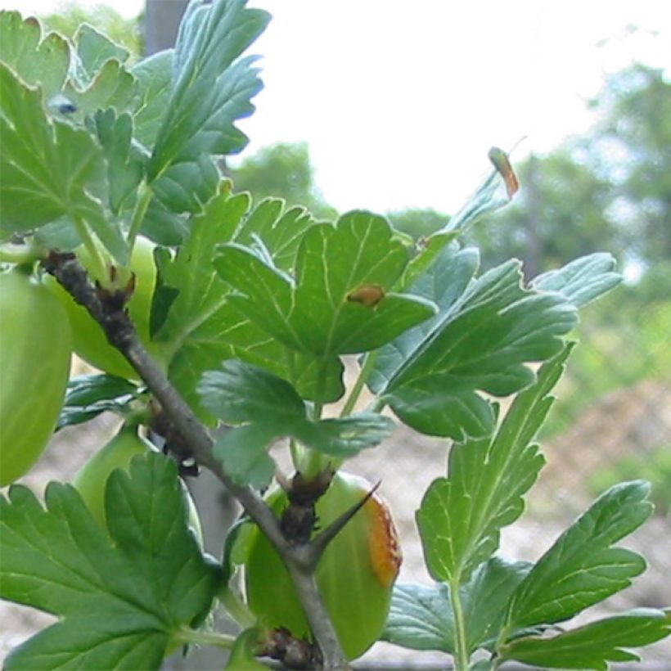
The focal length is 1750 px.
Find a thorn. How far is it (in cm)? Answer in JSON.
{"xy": [338, 525], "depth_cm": 19.2}
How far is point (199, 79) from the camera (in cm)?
20.1
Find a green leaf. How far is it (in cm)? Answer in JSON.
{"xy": [485, 484], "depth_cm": 21.7}
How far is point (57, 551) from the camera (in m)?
0.197
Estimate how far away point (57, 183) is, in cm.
18.5
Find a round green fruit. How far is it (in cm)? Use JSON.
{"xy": [336, 570], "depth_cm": 19.9}
